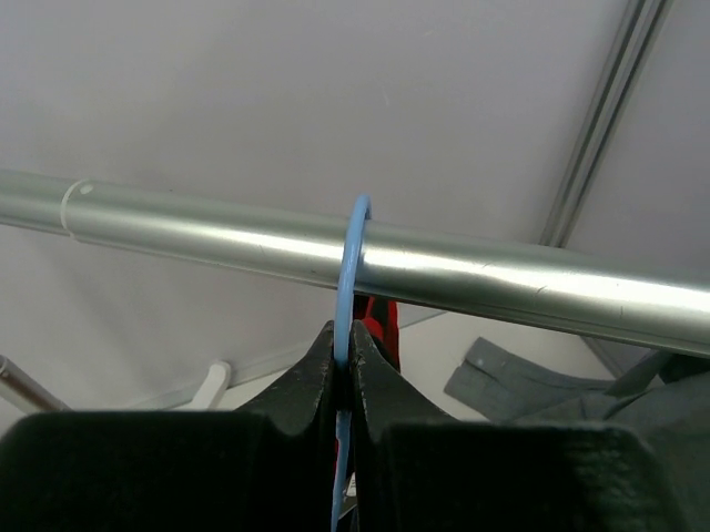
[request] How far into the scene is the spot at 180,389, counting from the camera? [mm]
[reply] 674 mm
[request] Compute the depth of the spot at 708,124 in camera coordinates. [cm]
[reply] 47.0 cm
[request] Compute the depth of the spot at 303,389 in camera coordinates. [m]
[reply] 0.088 m
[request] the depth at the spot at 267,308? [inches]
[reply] 24.5 in
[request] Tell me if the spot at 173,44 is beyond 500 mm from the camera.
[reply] No
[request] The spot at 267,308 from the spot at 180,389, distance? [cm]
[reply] 20.4 cm
